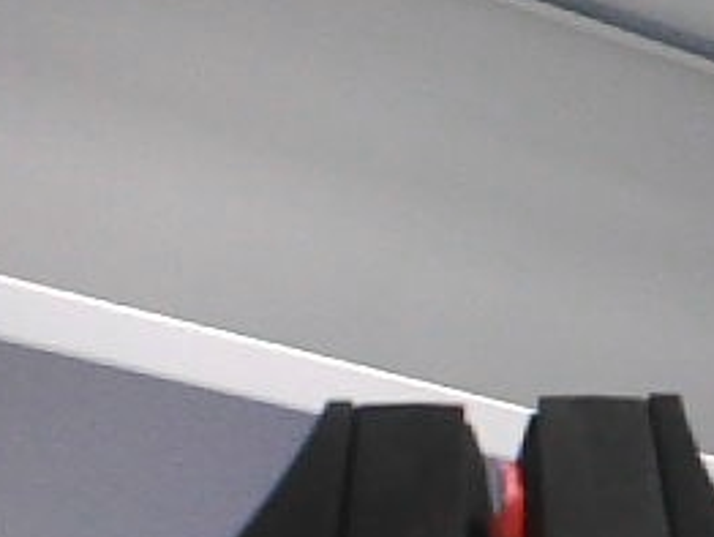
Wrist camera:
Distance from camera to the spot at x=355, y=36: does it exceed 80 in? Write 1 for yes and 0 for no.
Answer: 0
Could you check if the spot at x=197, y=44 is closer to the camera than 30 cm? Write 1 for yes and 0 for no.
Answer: 0
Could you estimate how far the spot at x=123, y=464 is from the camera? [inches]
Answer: Approx. 31.9 in.
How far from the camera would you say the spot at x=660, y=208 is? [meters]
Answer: Approx. 0.892 m.
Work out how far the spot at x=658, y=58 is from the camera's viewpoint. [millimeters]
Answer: Approx. 892 mm.
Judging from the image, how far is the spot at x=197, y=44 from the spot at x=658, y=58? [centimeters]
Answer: Approx. 30.7 cm.
